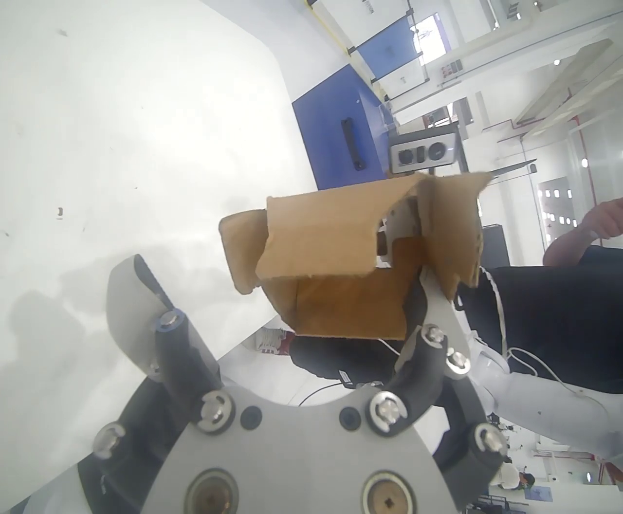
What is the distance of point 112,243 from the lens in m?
0.23

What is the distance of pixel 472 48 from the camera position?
4.22m

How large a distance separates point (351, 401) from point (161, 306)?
0.07 meters

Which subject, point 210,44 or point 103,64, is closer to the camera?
point 103,64

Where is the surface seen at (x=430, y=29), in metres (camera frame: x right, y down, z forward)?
(2.416, -4.304, 4.053)

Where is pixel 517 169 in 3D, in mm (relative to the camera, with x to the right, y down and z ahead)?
(2730, -1109, 2785)

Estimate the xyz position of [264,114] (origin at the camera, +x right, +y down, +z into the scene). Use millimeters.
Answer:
(-83, -306, 492)

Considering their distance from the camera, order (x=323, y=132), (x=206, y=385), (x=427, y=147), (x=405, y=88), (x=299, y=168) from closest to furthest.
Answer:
1. (x=206, y=385)
2. (x=427, y=147)
3. (x=299, y=168)
4. (x=323, y=132)
5. (x=405, y=88)

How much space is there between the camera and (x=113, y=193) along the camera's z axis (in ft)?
0.78

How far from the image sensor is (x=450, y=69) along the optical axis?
4.58 meters

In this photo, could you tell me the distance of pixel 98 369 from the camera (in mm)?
200

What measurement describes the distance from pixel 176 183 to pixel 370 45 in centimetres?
525.7

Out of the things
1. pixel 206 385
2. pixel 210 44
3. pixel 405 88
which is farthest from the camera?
pixel 405 88

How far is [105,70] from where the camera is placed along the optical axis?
9.82 inches

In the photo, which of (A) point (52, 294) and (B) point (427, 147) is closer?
(A) point (52, 294)

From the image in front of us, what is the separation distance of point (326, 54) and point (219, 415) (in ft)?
13.52

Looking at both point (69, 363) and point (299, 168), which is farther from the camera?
point (299, 168)

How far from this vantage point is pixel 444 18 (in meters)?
3.94

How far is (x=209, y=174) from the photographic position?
346mm

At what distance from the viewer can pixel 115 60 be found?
260mm

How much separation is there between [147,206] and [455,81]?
663.3 cm

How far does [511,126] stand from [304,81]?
235.21 inches

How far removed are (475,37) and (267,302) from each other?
681.9cm
